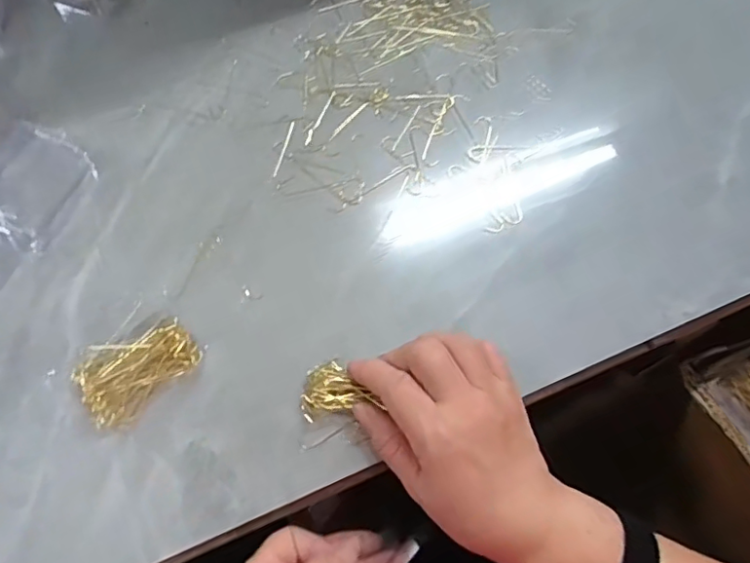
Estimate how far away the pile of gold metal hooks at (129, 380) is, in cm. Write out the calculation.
Opposite edges: (85, 407), (182, 325)
Real span ≈ 7.9 cm
Span in the image = sqrt((182 - 85)^2 + (407 - 325)^2) = 127 px
Focal length ≈ 570 px
Distance = focal length * real span / span in the image = 570 * 7.9 / 127 = 35.5 cm
